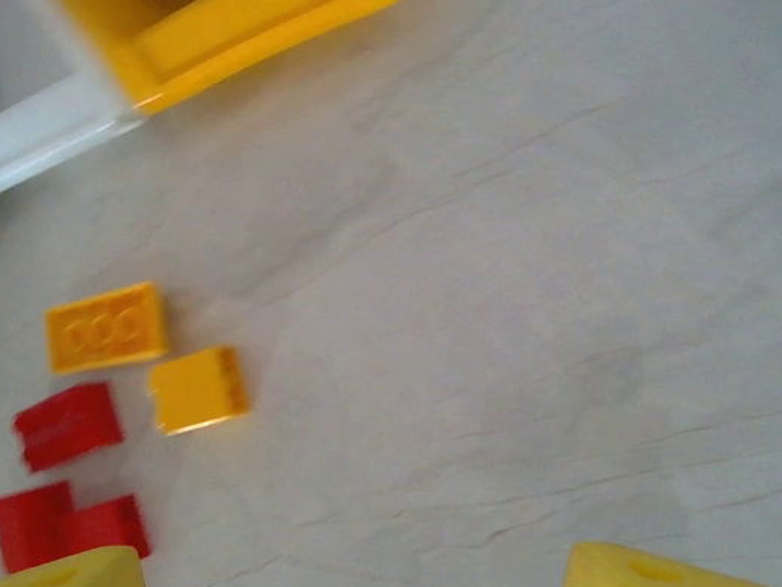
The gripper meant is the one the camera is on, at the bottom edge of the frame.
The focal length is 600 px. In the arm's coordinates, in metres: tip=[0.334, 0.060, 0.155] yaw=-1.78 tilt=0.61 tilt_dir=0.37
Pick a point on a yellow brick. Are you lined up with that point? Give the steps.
Yellow brick: pixel (195, 388)
Going straight down, the gripper lands at: (485, 457)
Offset right in the picture ≈ -0.121 m
Offset up in the picture ≈ 0.027 m
Picture right, in the arm's axes = (cos(yaw), sin(yaw)) = (cos(-1.78), sin(-1.78)) = (-0.208, -0.978)
Picture up, in the arm's axes = (-sin(yaw), cos(yaw)) = (0.978, -0.208)
Move = offset right × picture right + offset up × picture up = -0.121 × (-0.208, -0.978) + 0.027 × (0.978, -0.208) = (0.052, 0.113) m
Goal = tip + move = (0.334, 0.060) + (0.052, 0.113) = (0.386, 0.173) m
Distance to move = √(0.052² + 0.113²) = 0.124 m
Lined up (within 0.02 m)? 0.124 ≥ 0.02, so no
